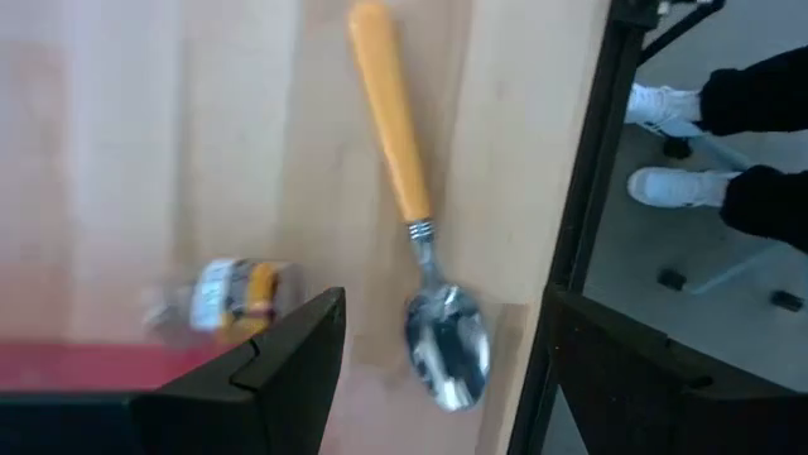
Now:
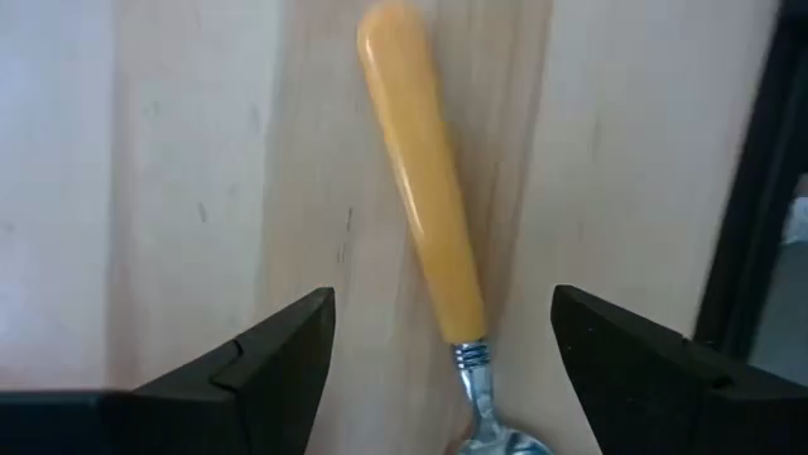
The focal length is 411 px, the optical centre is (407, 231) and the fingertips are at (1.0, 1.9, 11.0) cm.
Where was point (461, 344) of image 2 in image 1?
[414, 222]
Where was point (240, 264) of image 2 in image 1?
[266, 173]
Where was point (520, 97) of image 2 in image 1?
[452, 65]
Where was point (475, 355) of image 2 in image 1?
[423, 230]
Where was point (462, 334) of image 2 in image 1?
[416, 214]
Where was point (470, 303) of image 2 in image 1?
[420, 194]
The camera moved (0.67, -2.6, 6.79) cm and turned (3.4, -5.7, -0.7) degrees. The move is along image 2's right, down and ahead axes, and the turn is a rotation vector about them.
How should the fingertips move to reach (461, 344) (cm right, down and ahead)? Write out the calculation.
In image 1: (414, 222)
Lens distortion: small
With the camera's turn undone = (414, 222) rotated by (-3.4, 5.7, 0.7) degrees = (455, 247)
Parallax in y = 247 - 344 = -97 px
Pixels from centre = 247 - 231 = 16 px
Depth = (focal length × move down - pixels from centre × move ahead) / parallax = (411 × (-2.6) - 16 × 6.79) / (-97) = (-1068.6 - 108.64) / (-97) = -1177.24 / (-97) = 12.1 cm
Right of the camera = (x - centre x) × depth / focal length = (461 - 407) × 12.1 / 411 = 1.6 cm
Down from the camera = (y - centre y) × depth / focal length = (344 - 231) × 12.1 / 411 = 3.3 cm
From the fingertips = (right, down, depth) - fingertips = (1.6, 3.3, 12.1) - (1.0, 1.9, 11.0) = (0.6, 1.4, 1.1) cm
Between the fingers? no
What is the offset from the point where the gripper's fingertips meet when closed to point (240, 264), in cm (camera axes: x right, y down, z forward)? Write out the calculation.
In image 1: (266, 173)
Lens distortion: small
With the camera's turn undone = (266, 173) rotated by (-3.4, 5.7, 0.7) degrees = (312, 198)
Parallax in x = 312 - 240 = 72 px
Pixels from centre = 312 - 407 = -95 px
Depth = (focal length × move right - pixels from centre × move ahead) / parallax = (411 × 0.67 - (-95) × 6.79) / 72 = (275.37 - (-645.05)) / 72 = 920.42 / 72 = 12.8 cm
Right of the camera = (x - centre x) × depth / focal length = (240 - 407) × 12.8 / 411 = -5.2 cm
Down from the camera = (y - centre y) × depth / focal length = (264 - 231) × 12.8 / 411 = 1.0 cm
From the fingertips = (right, down, depth) - fingertips = (-5.2, 1.0, 12.8) - (1.0, 1.9, 11.0) = (-6.2, -0.9, 1.8) cm
Between the fingers? no
